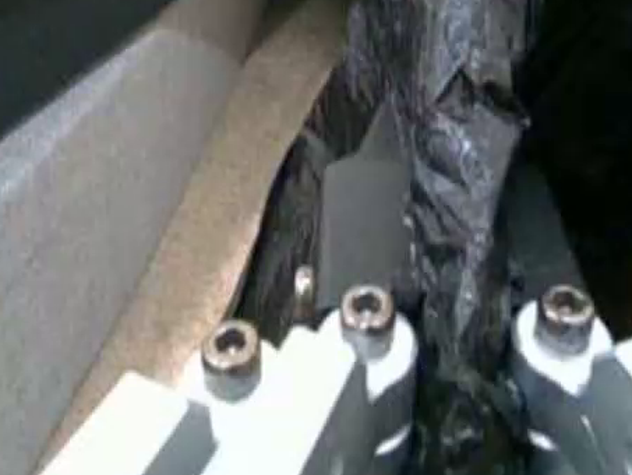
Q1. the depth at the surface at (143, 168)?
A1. 62.4 centimeters

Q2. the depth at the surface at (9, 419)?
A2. 47.1 centimeters

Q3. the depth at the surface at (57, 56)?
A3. 48.0 centimeters

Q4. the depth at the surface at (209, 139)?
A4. 81.4 centimeters

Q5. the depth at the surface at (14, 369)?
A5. 47.2 centimeters

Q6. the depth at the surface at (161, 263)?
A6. 67.1 centimeters

